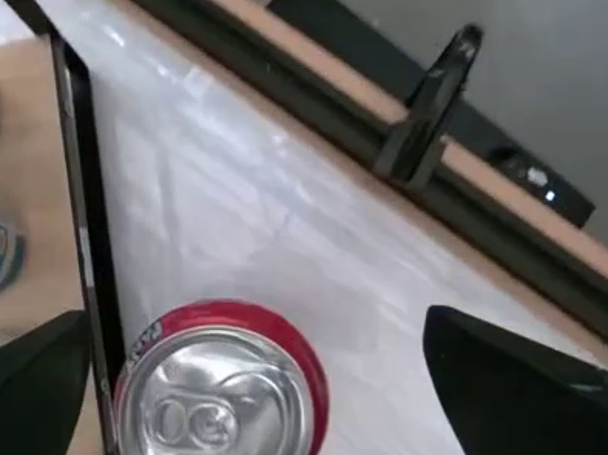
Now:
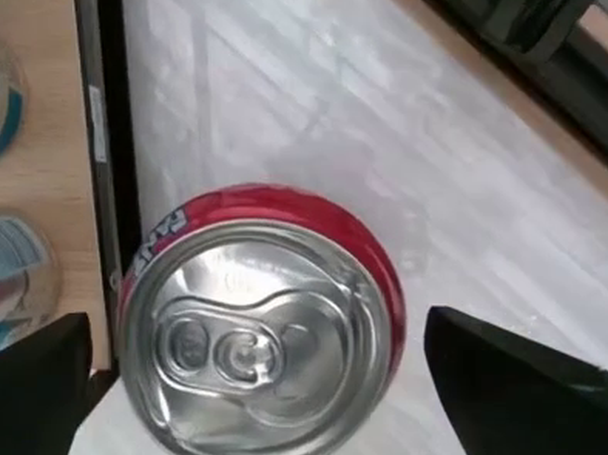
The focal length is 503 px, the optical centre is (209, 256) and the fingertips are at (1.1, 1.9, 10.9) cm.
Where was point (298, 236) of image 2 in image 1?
[243, 335]
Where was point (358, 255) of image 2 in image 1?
[291, 344]
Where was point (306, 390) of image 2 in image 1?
[258, 448]
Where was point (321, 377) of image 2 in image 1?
[267, 436]
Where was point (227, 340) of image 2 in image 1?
[198, 414]
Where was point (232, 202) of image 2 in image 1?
[194, 314]
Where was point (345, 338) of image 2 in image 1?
[280, 405]
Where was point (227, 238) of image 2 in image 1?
[192, 340]
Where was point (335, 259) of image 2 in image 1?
[269, 350]
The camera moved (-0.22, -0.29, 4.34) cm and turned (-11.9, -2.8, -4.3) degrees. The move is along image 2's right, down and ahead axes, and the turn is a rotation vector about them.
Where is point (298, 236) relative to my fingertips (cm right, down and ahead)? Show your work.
In image 1: (243, 335)
Lens distortion: small
With the camera's turn undone = (243, 335) rotated by (11.9, 2.8, 4.3) degrees = (265, 233)
Parallax in x = 265 - 298 = -33 px
Pixels from centre = 265 - 209 = 56 px
Depth = (focal length · move right - pixels from centre · move ahead) / parallax = (503 · (-0.22) - 56 · 4.34) / (-33) = (-110.66 - 243.04) / (-33) = -353.7 / (-33) = 10.7 cm
Right of the camera = (x - centre x) · depth / focal length = (298 - 209) · 10.7 / 503 = 1.9 cm
Down from the camera = (y - centre y) · depth / focal length = (236 - 256) · 10.7 / 503 = -0.4 cm
From the fingertips = (right, down, depth) - fingertips = (1.9, -0.4, 10.7) - (1.1, 1.9, 10.9) = (0.8, -2.3, -0.2) cm
Between the fingers? no
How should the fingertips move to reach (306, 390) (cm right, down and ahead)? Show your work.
In image 1: (258, 448)
Lens distortion: small
With the camera's turn undone = (258, 448) rotated by (11.9, 2.8, 4.3) degrees = (270, 340)
Parallax in y = 340 - 390 = -50 px
Pixels from centre = 340 - 256 = 84 px
Depth = (focal length · move down - pixels from centre · move ahead) / parallax = (503 · (-0.29) - 84 · 4.34) / (-50) = (-145.87 - 364.56) / (-50) = -510.43 / (-50) = 10.2 cm
Right of the camera = (x - centre x) · depth / focal length = (306 - 209) · 10.2 / 503 = 2.0 cm
Down from the camera = (y - centre y) · depth / focal length = (390 - 256) · 10.2 / 503 = 2.7 cm
From the fingertips = (right, down, depth) - fingertips = (2.0, 2.7, 10.2) - (1.1, 1.9, 10.9) = (0.9, 0.8, -0.7) cm
Between the fingers? yes
